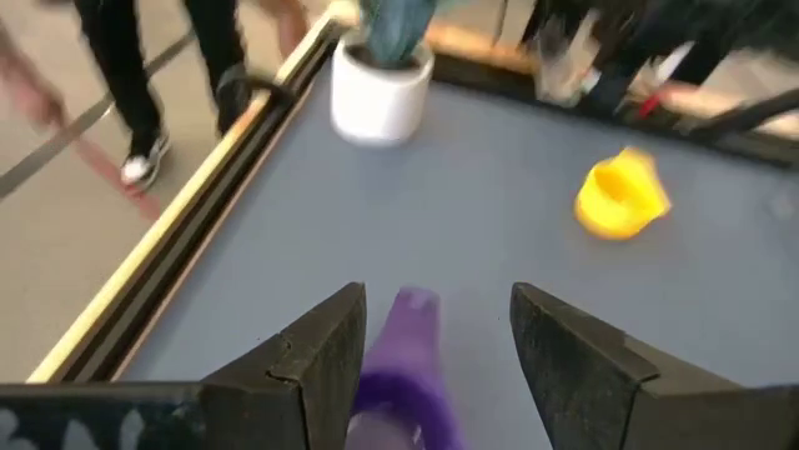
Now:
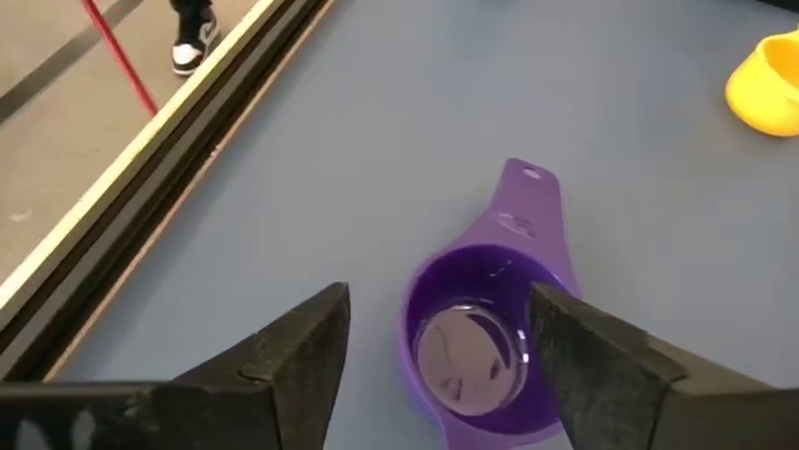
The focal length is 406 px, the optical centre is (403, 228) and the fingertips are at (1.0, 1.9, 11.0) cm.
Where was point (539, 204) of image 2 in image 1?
[419, 330]
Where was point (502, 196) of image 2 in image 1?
[390, 326]
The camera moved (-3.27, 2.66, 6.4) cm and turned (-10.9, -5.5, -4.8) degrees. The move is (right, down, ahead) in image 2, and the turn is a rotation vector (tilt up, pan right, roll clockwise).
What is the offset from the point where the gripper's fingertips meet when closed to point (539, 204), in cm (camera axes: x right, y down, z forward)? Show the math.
In image 1: (419, 330)
Lens distortion: small
Corrected for the turn = (419, 330) rotated by (10.9, 5.5, 4.8) degrees = (452, 254)
Disparity in x = 452 - 539 = -87 px
Pixels from centre = 452 - 403 = 49 px
Depth = (focal length * move right - pixels from centre * move ahead) / disparity = (406 * (-3.27) - 49 * 6.4) / (-87) = (-1327.62 - 313.6) / (-87) = -1641.22 / (-87) = 18.9 cm
Right of the camera = (x - centre x) * depth / focal length = (539 - 403) * 18.9 / 406 = 6.3 cm
Down from the camera = (y - centre y) * depth / focal length = (204 - 228) * 18.9 / 406 = -1.1 cm
Offset = (right, down, depth) - fingertips = (6.3, -1.1, 18.9) - (1.0, 1.9, 11.0) = (5.3, -3.0, 7.9) cm
Would the fingertips close on that exact spot? no
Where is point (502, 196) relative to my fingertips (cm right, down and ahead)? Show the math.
In image 1: (390, 326)
Lens distortion: small
Corrected for the turn = (390, 326) rotated by (10.9, 5.5, 4.8) degrees = (424, 247)
Disparity in x = 424 - 502 = -78 px
Pixels from centre = 424 - 403 = 21 px
Depth = (focal length * move right - pixels from centre * move ahead) / disparity = (406 * (-3.27) - 21 * 6.4) / (-78) = (-1327.62 - 134.4) / (-78) = -1462.02 / (-78) = 18.7 cm
Right of the camera = (x - centre x) * depth / focal length = (502 - 403) * 18.7 / 406 = 4.6 cm
Down from the camera = (y - centre y) * depth / focal length = (196 - 228) * 18.7 / 406 = -1.5 cm
Offset = (right, down, depth) - fingertips = (4.6, -1.5, 18.7) - (1.0, 1.9, 11.0) = (3.6, -3.4, 7.7) cm
Would the fingertips close on that exact spot? no
